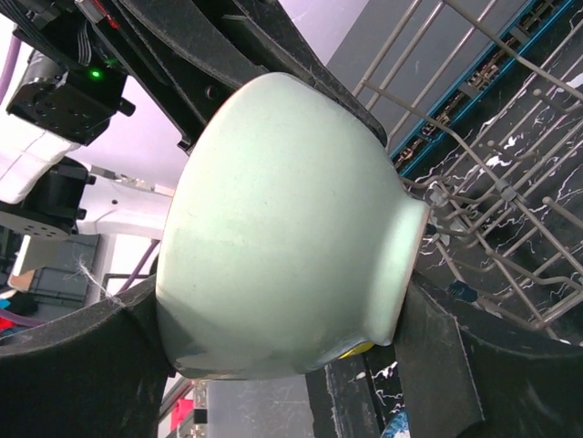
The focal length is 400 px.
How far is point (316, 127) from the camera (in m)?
0.115
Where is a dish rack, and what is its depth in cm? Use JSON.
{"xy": [554, 182], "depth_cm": 34.2}
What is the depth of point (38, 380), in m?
0.062
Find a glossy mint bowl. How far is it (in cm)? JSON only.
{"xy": [296, 221], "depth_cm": 10.6}
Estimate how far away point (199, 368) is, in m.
0.117
